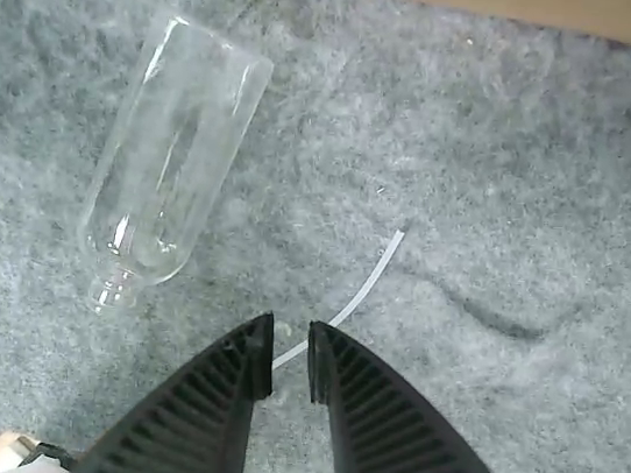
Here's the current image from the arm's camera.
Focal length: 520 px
The open bottle seen at (x=170, y=157) appears at a camera distance of 217 millimetres.
The actual distance between the open bottle seen at (x=170, y=157) and the thin dip tube seen at (x=360, y=298) is close to 96 millimetres.
The distance from the camera to the thin dip tube seen at (x=360, y=298) is 213 millimetres.
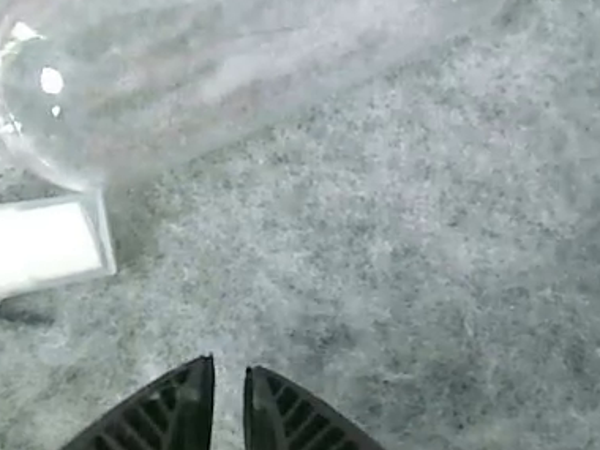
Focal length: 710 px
The uncapped bottle seen at (x=239, y=30) appears at a camera distance of 167 millimetres.
The actual distance between the uncapped bottle seen at (x=239, y=30) and the point at (x=285, y=292) is close to 62 millimetres.
The distance from the camera to the point at (x=243, y=174) is 158 millimetres.
